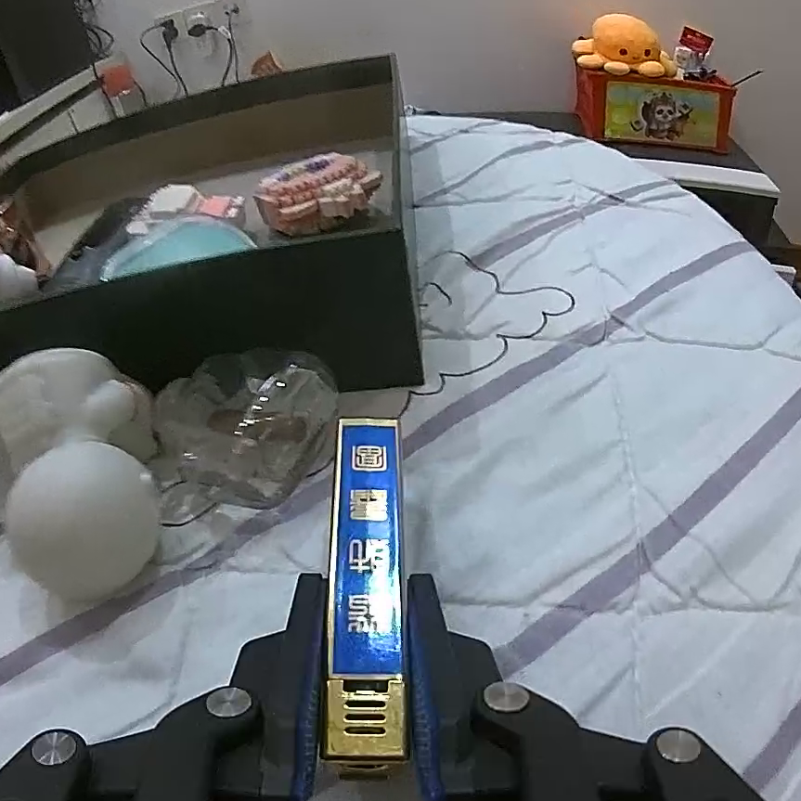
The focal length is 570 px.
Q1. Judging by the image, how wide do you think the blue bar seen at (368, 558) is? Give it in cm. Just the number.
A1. 1.4

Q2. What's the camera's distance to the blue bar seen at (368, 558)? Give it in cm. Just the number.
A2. 10.9

